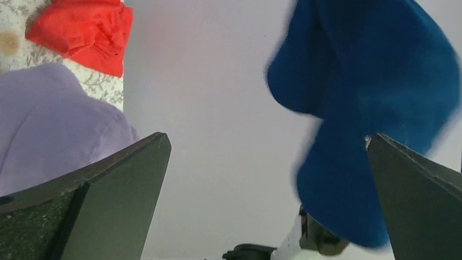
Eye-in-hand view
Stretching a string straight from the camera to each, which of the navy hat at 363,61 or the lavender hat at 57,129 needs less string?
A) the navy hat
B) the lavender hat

A

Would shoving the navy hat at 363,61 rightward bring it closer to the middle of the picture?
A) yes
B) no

B

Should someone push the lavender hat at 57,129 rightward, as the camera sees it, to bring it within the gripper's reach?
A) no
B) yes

B

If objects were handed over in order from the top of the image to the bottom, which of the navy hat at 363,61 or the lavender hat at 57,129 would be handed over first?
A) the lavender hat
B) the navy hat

B

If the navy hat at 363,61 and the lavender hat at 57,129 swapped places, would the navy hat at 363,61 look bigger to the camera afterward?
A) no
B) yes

A

